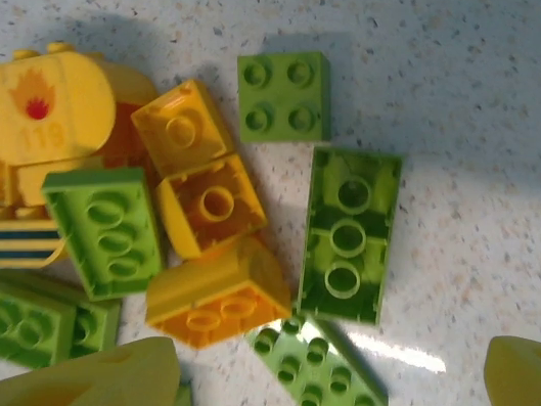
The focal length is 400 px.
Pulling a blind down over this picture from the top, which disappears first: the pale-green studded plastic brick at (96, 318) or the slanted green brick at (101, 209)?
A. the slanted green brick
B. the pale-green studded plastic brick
A
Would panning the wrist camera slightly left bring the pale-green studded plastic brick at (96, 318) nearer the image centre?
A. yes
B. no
A
